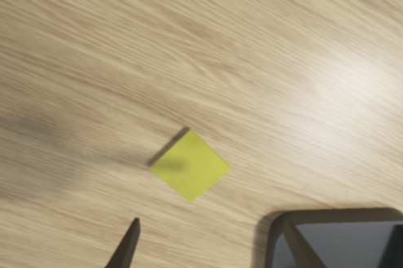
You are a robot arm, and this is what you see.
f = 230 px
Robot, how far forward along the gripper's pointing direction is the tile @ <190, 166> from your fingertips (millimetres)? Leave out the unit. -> 73
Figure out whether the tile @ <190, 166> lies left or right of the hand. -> left
